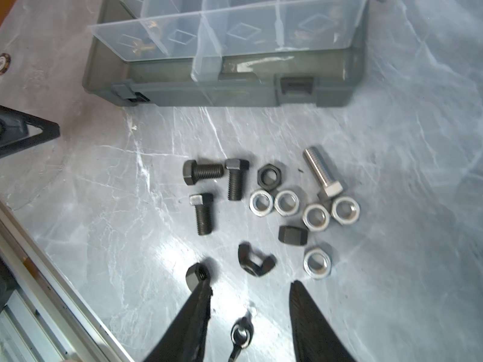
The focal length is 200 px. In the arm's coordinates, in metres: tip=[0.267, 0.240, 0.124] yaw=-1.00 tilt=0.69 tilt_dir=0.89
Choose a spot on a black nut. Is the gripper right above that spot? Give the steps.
Black nut: at (292, 235)
Where the gripper would land: (275, 251)
Error right in the picture ≈ 0.019 m
Error up in the picture ≈ 0.016 m
Picture right, in the arm's axes = (cos(yaw), sin(yaw)) = (cos(-1.00), sin(-1.00)) = (0.540, -0.841)
Picture up, in the arm's axes = (-sin(yaw), cos(yaw)) = (0.841, 0.540)
Move = error right × picture right + error up × picture up = 0.019 × (0.540, -0.841) + 0.016 × (0.841, 0.540) = (0.024, -0.007) m
Goal = tip + move = (0.267, 0.240) + (0.024, -0.007) = (0.291, 0.233) m
Length of the move = √(0.024² + (-0.007)²) = 0.025 m
Lined up (within 0.02 m)? 0.025 ≥ 0.02, so no
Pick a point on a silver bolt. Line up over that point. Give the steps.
Silver bolt: at (331, 187)
Where the gripper would land: (275, 251)
Error right in the picture ≈ 0.053 m
Error up in the picture ≈ 0.055 m
Picture right, in the arm's axes = (cos(yaw), sin(yaw)) = (cos(-1.00), sin(-1.00)) = (0.540, -0.841)
Picture up, in the arm's axes = (-sin(yaw), cos(yaw)) = (0.841, 0.540)
Move = error right × picture right + error up × picture up = 0.053 × (0.540, -0.841) + 0.055 × (0.841, 0.540) = (0.075, -0.015) m
Goal = tip + move = (0.267, 0.240) + (0.075, -0.015) = (0.342, 0.225) m
Length of the move = √(0.075² + (-0.015)²) = 0.076 m
Lined up before the move (within 0.02 m)? 0.076 ≥ 0.02, so no
